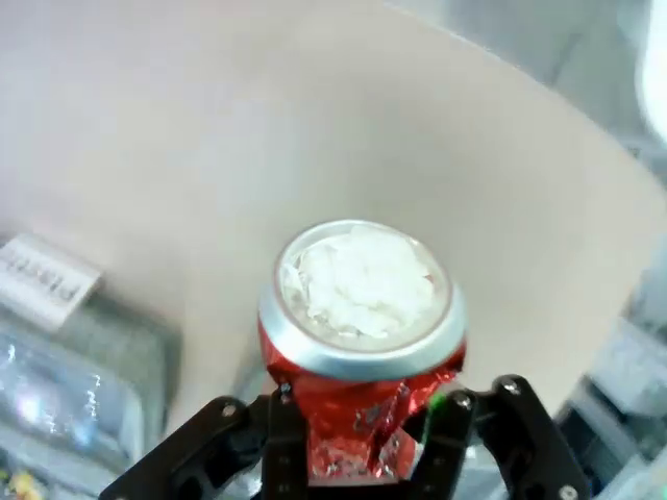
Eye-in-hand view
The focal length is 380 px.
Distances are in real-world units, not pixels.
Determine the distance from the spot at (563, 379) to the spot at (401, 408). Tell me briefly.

About 0.371 metres, straight-line.

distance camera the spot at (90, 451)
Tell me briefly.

Looks like 0.332 metres.

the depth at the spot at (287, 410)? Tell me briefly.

Somewhere near 0.109 metres.

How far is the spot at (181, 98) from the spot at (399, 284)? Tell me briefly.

0.240 metres or so.

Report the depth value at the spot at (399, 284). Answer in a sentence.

The spot at (399, 284) sits about 0.128 metres away.

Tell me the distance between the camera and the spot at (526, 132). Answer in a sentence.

The spot at (526, 132) sits about 0.286 metres away.

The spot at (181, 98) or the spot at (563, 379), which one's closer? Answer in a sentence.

I'd say the spot at (181, 98).

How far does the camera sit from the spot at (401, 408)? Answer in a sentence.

It's about 0.117 metres away.

